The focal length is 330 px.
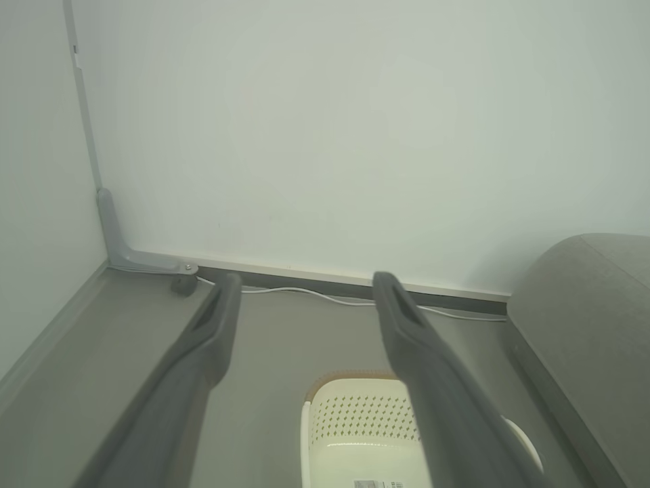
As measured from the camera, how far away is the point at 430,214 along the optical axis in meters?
0.79

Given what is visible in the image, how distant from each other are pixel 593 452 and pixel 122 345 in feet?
2.90

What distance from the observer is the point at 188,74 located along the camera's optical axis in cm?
62.6

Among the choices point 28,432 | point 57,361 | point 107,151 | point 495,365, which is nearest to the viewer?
point 28,432

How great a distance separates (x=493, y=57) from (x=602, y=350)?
54.7cm

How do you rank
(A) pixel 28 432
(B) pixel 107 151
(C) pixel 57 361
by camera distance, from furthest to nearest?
(B) pixel 107 151 > (C) pixel 57 361 > (A) pixel 28 432

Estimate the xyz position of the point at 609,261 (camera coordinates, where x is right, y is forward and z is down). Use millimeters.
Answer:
(500, 573, 31)

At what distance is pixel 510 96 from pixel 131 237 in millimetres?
906

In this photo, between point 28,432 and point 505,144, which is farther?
point 505,144

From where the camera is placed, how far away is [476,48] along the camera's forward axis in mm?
614

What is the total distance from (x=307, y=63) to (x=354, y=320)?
1.909 ft

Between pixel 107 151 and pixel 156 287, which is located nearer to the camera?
pixel 107 151

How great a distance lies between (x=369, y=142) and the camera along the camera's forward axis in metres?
0.70

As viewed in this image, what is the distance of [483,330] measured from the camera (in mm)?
882

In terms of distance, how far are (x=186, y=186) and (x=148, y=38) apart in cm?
28.7

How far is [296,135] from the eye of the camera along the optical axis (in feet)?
2.27

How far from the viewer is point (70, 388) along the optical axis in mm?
556

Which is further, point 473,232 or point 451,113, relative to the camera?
point 473,232

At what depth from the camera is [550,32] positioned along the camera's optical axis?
1.969 feet

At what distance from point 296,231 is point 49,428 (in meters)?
0.60

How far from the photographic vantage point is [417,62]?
62.5cm

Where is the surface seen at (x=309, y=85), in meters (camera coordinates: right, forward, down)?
(-0.028, 0.642, -0.305)

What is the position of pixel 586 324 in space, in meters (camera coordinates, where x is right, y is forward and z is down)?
(0.453, 0.563, 0.139)
